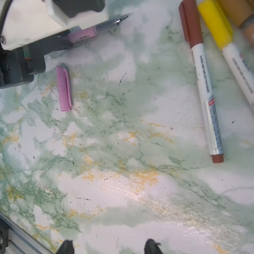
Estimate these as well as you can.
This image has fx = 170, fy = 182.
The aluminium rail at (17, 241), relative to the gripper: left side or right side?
Left.

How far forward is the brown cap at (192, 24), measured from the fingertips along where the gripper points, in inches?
4.7 inches.

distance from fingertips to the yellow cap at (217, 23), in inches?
7.1 inches.

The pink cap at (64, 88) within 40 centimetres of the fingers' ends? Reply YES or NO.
YES.

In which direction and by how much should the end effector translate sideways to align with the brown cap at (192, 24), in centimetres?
7.6 centimetres to the right.

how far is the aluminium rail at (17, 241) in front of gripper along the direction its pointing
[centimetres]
18.2 centimetres.

